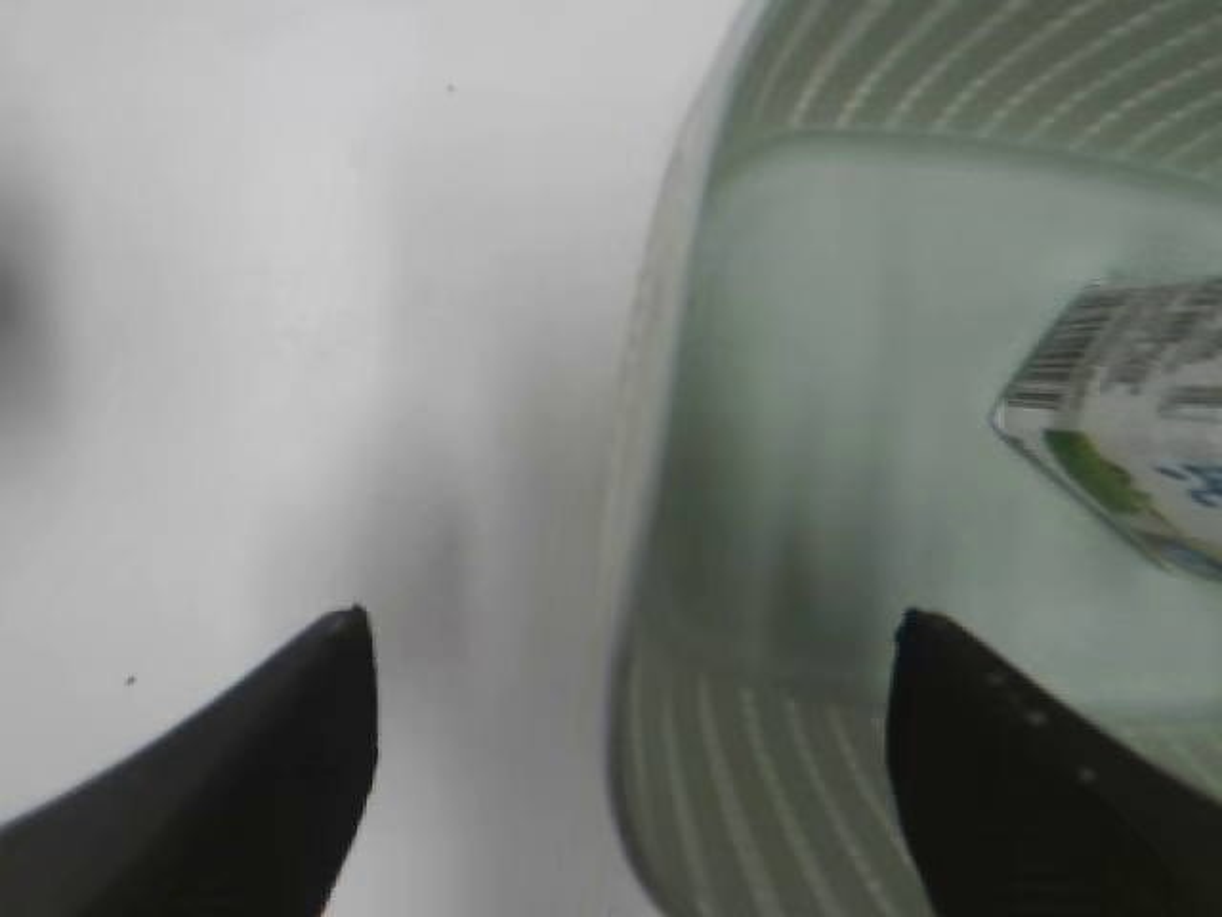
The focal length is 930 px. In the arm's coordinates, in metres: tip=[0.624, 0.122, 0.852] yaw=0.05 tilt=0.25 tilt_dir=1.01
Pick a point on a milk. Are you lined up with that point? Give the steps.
Milk: at (1127, 430)
Spot straight below the gripper: (571, 522)
Error right in the picture ~ 0.100 m
Error up in the picture ~ 0.024 m
Picture right, in the arm's axes = (cos(yaw), sin(yaw)) = (cos(0.05), sin(0.05)) = (0.999, 0.050)
Picture up, in the arm's axes = (-sin(yaw), cos(yaw)) = (-0.050, 0.999)
Move = error right * picture right + error up * picture up = 0.100 * (0.999, 0.050) + 0.024 * (-0.050, 0.999) = (0.099, 0.029) m
Target = tip + move = (0.624, 0.122) + (0.099, 0.029) = (0.723, 0.151) m
Length of the move = sqrt(0.099**2 + 0.029**2) = 0.103 m
Lined up (within 0.02 m)? 0.103 >= 0.02, so no
